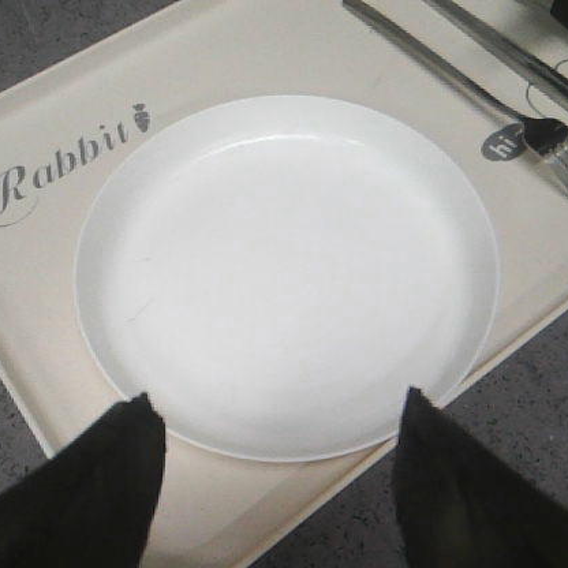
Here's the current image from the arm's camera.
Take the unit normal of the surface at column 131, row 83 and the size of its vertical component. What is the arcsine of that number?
89 degrees

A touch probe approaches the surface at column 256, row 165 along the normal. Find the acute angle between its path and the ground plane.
88 degrees

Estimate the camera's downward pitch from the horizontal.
60 degrees

